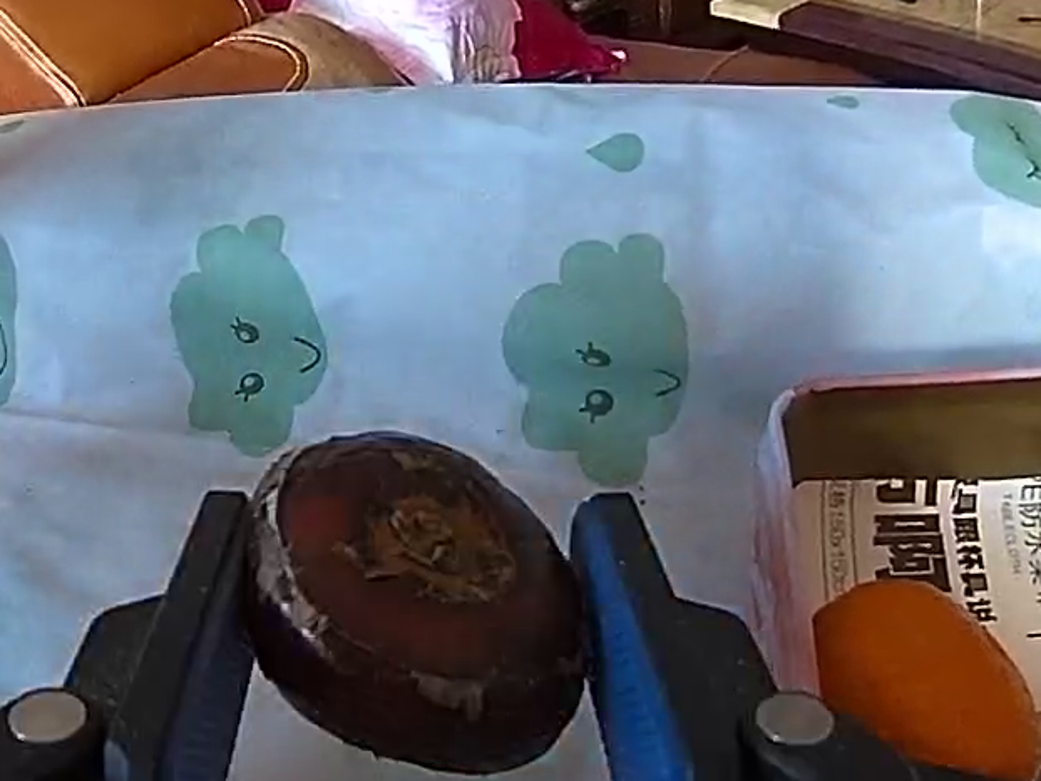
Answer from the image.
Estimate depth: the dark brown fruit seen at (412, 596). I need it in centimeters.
About 9.9 cm
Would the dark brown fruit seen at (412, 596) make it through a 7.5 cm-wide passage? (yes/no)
Yes
